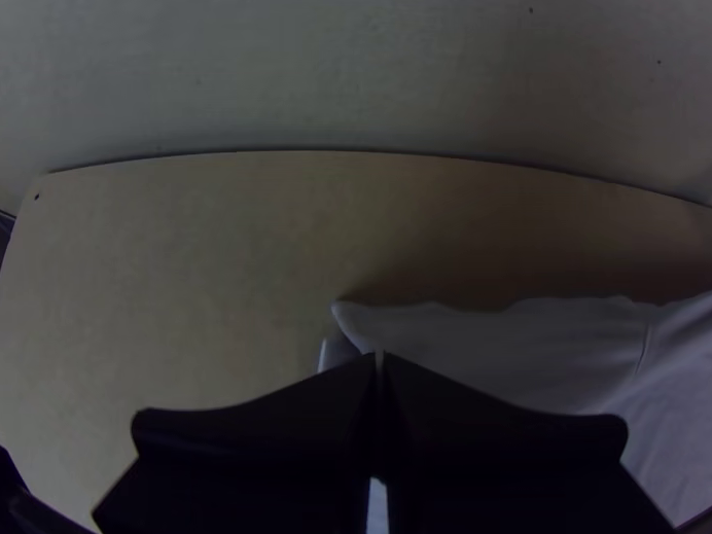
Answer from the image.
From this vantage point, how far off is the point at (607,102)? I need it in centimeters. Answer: ~23.6 cm
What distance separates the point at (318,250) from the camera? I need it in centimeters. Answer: ~25.8 cm
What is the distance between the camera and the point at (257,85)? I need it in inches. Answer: ~9.2 in
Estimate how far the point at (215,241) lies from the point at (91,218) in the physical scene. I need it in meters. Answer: ~0.137 m
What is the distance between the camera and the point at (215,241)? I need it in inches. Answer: ~10.1 in
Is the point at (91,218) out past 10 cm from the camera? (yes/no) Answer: yes
